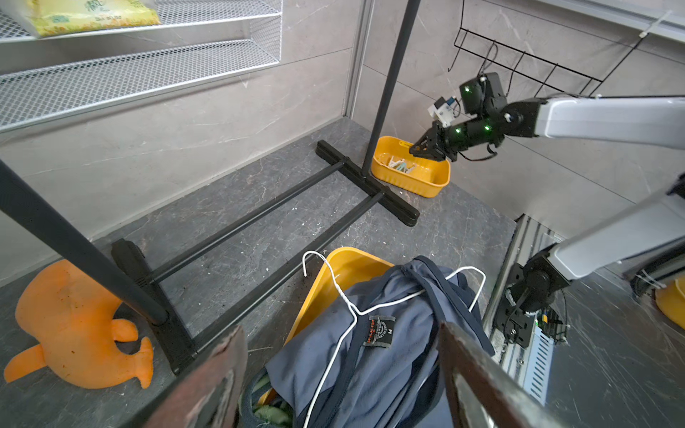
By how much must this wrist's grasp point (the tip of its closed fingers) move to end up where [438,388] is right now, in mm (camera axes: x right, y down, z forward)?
(115, 156, 192)

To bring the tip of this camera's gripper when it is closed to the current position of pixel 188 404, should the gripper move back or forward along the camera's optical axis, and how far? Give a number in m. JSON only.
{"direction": "back", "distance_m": 0.033}

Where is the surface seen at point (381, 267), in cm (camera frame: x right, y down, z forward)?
(8.3, 12.1, 49.7)

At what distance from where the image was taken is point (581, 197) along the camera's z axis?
66.2 centimetres

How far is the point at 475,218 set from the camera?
72.7 centimetres

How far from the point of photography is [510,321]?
0.521 meters

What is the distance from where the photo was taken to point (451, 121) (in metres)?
0.574

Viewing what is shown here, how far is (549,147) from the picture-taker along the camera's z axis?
655mm

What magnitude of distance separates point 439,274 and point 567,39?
0.597 metres

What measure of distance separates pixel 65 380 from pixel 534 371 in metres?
0.776

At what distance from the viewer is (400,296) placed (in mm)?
369

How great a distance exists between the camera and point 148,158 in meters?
0.518

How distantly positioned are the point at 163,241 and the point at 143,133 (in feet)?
0.700

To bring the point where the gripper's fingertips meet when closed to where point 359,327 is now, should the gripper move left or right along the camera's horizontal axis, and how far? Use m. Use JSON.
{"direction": "right", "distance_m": 0.023}

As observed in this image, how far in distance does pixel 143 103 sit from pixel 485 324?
0.815m

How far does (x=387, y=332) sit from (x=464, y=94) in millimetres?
459

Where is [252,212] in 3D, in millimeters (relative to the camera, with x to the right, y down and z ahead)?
(-223, 19, 593)

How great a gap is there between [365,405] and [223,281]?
1.133 ft

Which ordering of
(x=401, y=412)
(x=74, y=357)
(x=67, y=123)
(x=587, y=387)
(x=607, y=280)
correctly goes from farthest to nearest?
(x=607, y=280)
(x=587, y=387)
(x=67, y=123)
(x=74, y=357)
(x=401, y=412)

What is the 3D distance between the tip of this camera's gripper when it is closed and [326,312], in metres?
0.283

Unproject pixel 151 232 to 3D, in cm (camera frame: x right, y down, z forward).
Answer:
(-41.8, 5.8, 52.5)

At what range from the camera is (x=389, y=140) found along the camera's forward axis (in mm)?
821

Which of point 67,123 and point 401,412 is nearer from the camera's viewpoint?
point 401,412

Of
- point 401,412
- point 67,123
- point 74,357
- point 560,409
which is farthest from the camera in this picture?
point 560,409

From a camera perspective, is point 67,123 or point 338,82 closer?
point 67,123

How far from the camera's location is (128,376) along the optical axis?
0.356 m
